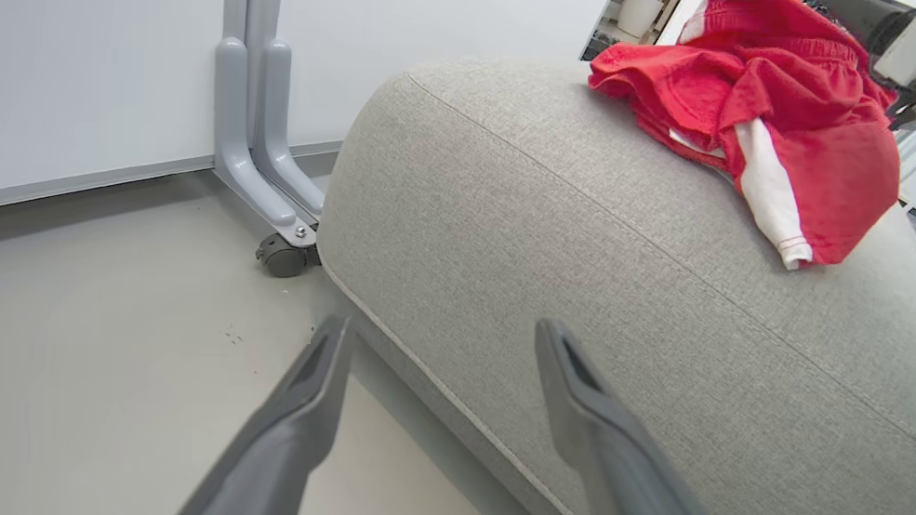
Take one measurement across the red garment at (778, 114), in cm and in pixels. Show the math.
Physical span ≈ 20.5 cm
Edge pixels: (684, 28), (884, 211)
Span in the image = √((884 − 684)² + (211 − 28)²) = 271 px
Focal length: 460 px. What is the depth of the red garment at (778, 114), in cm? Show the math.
Distance from the camera = focal length × physical span ÷ span in the image = 460 × 20.5 ÷ 271 = 34.8 cm
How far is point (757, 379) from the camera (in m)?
0.27
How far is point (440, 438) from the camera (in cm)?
53.3
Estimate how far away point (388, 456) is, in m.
0.50
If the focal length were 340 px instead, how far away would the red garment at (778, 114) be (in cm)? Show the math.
Distance from the camera = focal length × physical span ÷ span in the image = 340 × 20.5 ÷ 271 = 25.7 cm
